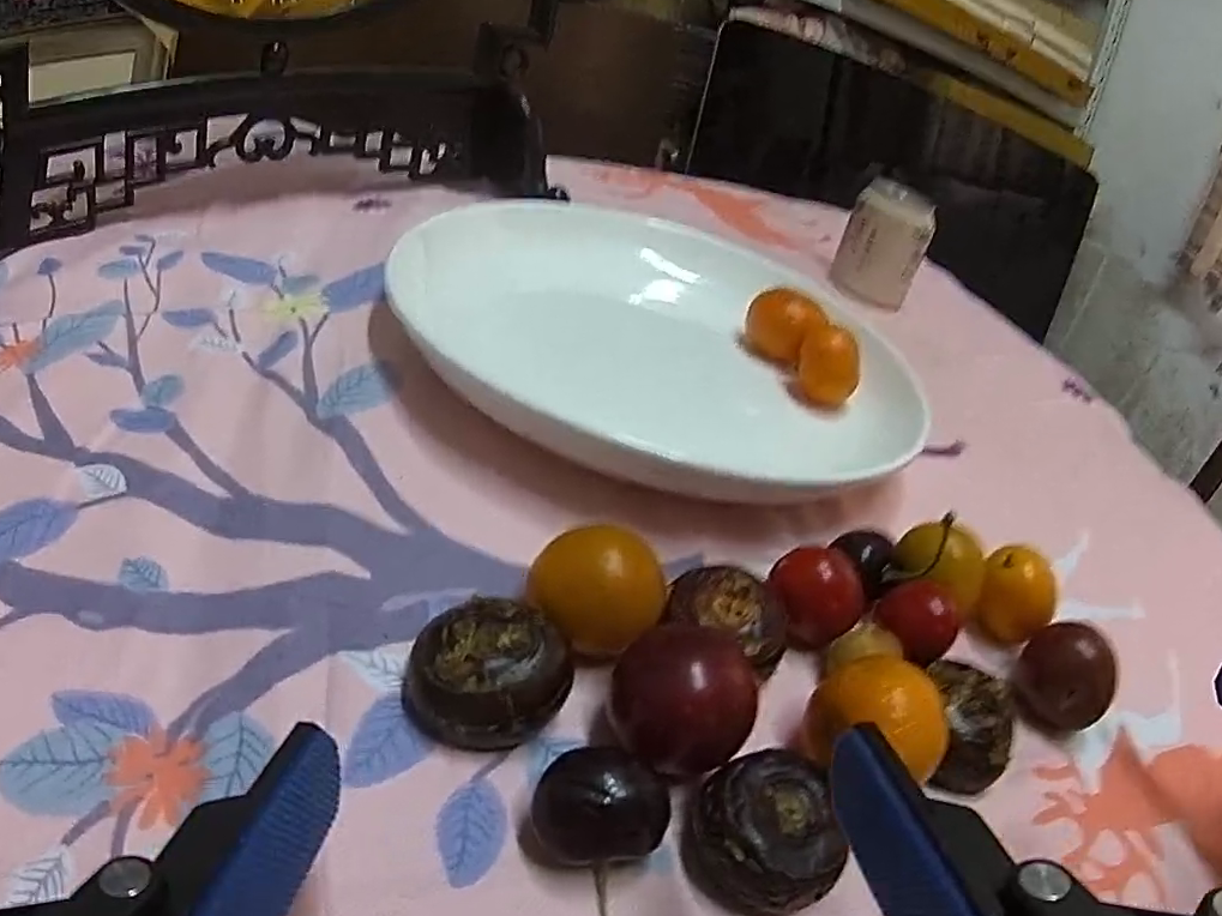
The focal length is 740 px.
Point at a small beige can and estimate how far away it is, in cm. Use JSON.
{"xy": [880, 239], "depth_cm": 48.4}
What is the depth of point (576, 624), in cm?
19.2
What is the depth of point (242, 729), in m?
0.163
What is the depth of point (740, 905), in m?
0.158
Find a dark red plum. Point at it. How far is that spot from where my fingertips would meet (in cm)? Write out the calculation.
Where the fingertips would meet: pixel (579, 723), depth ≈ 13.1 cm
Dark red plum: pixel (685, 699), depth ≈ 16.8 cm
Forward = object depth - fingertip depth = 16.8 - 13.1 = 3.7 cm
Right of the fingertips ≈ 2.5 cm
Down from the fingertips ≈ 0.4 cm
Total distance = √(forward² + right² + down²) = √(3.7² + 2.5² + 0.4²) = 4.5 cm
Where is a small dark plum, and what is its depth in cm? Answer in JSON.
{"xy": [599, 802], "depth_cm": 14.9}
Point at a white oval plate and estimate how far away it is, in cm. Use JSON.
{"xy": [582, 337], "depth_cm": 34.0}
